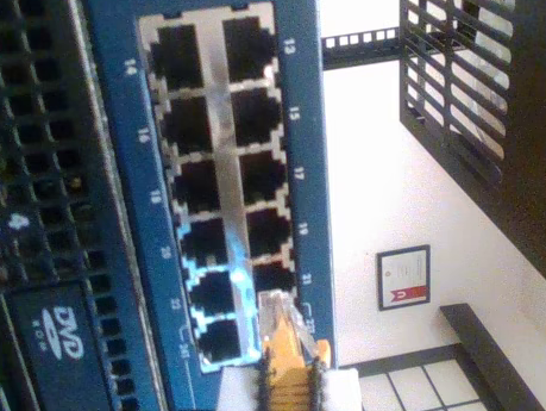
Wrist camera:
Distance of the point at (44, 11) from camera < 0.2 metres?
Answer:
Yes.
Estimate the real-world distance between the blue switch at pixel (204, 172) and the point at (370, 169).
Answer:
That's roughly 3.6 metres.
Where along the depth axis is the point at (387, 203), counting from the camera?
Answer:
It's about 3.9 metres away.
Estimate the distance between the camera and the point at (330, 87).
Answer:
3.3 metres or so.
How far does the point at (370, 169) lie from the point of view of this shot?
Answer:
Somewhere near 3.7 metres.
